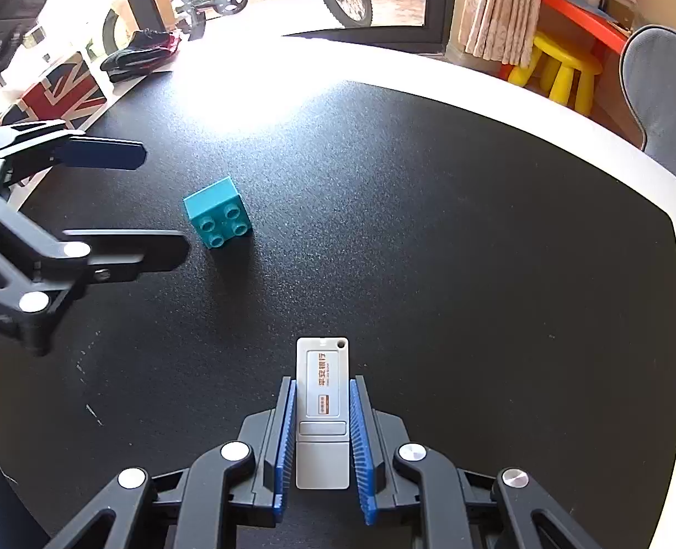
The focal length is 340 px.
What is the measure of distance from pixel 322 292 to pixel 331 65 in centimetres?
26.3

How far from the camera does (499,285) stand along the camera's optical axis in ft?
0.59

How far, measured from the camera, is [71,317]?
0.18 meters

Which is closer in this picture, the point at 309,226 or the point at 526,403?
the point at 526,403

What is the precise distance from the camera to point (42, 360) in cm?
16.7

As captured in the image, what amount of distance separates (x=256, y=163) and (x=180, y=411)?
175mm

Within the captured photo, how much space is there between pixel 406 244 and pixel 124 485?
0.582 feet

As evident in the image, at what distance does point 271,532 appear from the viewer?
0.12 m

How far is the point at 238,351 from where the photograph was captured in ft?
0.55

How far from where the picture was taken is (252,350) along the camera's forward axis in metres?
0.17

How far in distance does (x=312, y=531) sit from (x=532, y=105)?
386 mm

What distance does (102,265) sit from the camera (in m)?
0.10

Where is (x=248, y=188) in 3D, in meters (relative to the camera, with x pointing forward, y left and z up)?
(0.224, 0.061, 0.060)

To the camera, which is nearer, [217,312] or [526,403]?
[526,403]

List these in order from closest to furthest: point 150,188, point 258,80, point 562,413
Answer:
point 562,413 → point 150,188 → point 258,80

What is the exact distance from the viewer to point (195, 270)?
19.4 centimetres

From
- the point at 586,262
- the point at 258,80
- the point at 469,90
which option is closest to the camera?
the point at 586,262

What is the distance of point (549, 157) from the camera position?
233mm

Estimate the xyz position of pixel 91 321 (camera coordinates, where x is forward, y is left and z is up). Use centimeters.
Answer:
(18.0, 16.2, -2.8)

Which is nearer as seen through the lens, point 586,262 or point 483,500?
point 483,500

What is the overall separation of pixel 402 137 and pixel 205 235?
0.16 m

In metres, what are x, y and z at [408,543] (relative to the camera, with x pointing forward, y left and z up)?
(0.117, -0.034, -0.121)

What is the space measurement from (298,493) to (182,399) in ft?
0.25
